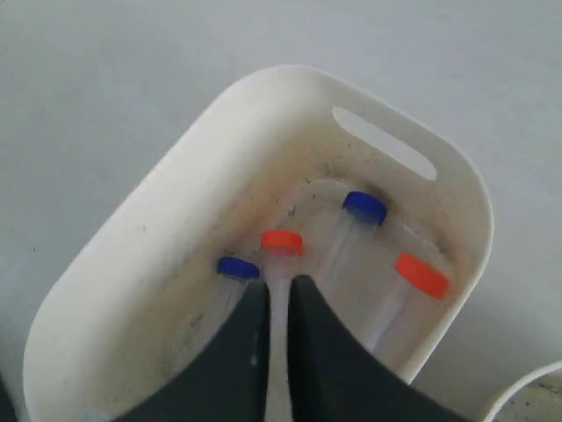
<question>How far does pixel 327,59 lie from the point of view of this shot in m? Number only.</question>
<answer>0.414</answer>
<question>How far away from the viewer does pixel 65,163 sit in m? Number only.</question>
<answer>0.468</answer>
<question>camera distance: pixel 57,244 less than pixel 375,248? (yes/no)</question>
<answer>No</answer>
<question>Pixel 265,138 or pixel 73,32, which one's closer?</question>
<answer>pixel 265,138</answer>
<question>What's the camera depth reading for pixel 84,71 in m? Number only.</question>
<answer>0.507</answer>
